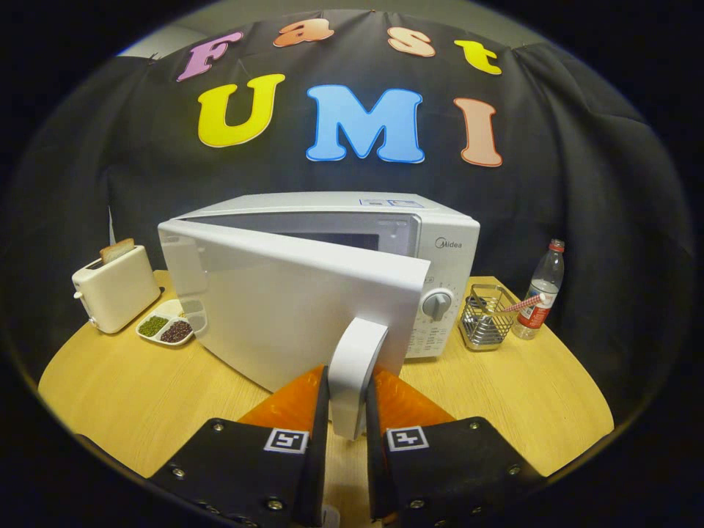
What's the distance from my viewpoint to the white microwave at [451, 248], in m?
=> Around 0.248 m
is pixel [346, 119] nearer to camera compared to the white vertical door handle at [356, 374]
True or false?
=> False
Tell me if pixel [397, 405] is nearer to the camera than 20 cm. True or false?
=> True
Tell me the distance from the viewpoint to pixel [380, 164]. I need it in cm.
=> Around 64.1 cm
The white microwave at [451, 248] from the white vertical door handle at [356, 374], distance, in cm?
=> Around 19.2 cm
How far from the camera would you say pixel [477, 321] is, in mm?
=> Around 351 mm
